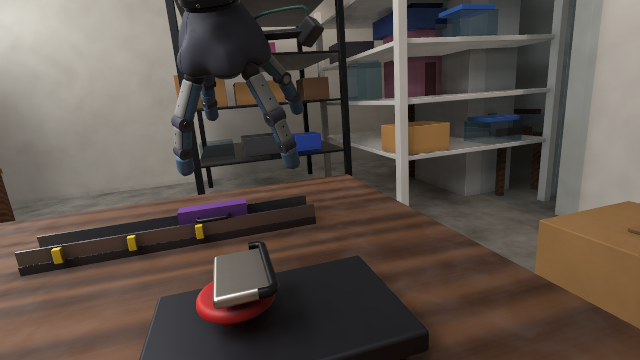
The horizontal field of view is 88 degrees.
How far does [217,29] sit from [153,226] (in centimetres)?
25.1

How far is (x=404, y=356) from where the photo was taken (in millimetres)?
198

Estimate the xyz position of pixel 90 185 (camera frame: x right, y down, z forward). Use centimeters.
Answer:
(-260.3, 6.2, 374.6)

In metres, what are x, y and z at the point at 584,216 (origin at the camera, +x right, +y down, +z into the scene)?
(0.902, 0.124, 1.126)

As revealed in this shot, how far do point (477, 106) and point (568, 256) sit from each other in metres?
1.80

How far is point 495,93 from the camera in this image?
2.19 metres

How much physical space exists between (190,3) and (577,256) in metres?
1.22

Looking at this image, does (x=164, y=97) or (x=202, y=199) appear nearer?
(x=202, y=199)

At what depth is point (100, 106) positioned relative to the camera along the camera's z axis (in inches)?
142.27

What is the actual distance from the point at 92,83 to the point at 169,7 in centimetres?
208.5

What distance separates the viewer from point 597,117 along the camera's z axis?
1889 millimetres

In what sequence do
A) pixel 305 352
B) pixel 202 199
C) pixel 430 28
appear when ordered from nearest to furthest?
pixel 305 352 → pixel 202 199 → pixel 430 28

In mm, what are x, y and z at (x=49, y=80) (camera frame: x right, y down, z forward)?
(-2815, -1035, 3436)

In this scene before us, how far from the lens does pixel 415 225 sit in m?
0.40

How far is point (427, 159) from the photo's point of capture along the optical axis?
10.397ft

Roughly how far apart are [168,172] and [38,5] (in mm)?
2032

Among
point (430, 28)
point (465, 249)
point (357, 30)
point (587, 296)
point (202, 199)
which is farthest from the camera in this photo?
point (357, 30)

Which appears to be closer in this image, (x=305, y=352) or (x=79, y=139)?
(x=305, y=352)

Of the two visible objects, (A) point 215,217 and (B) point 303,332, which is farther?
(A) point 215,217

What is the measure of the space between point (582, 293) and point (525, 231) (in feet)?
3.57

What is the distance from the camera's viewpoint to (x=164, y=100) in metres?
3.78

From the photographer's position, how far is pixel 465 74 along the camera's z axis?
2.53m

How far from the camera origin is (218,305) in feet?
0.62
